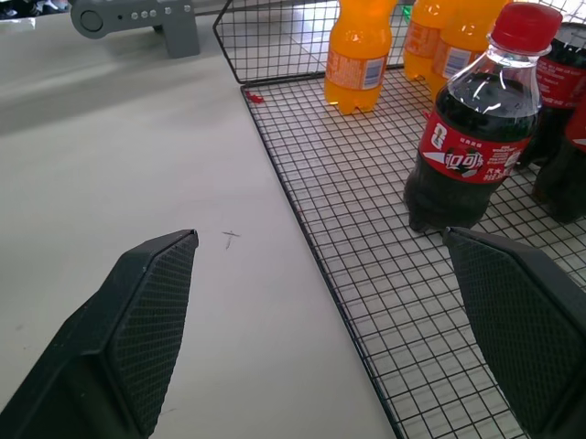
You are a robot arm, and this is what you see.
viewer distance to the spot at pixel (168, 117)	38.4 centimetres
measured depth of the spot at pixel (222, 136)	36.5 centimetres
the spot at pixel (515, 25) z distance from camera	19.1 centimetres
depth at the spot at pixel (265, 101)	41.4 centimetres
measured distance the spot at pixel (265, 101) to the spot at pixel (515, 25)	26.9 centimetres
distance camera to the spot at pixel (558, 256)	27.7 centimetres
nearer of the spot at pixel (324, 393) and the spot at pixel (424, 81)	the spot at pixel (324, 393)
